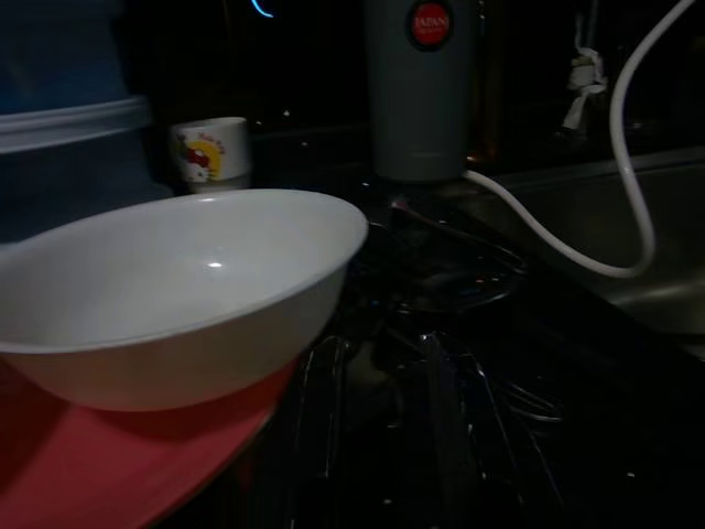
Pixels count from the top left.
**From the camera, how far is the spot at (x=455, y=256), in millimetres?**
Approximately 304 millimetres.

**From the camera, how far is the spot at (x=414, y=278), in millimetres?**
Approximately 265 millimetres.

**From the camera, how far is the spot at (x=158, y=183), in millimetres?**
Approximately 521 millimetres.

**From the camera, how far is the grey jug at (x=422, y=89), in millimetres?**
Approximately 465 millimetres.

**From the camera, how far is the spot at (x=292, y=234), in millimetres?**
Approximately 229 millimetres.

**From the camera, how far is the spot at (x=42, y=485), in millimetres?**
Approximately 152 millimetres.

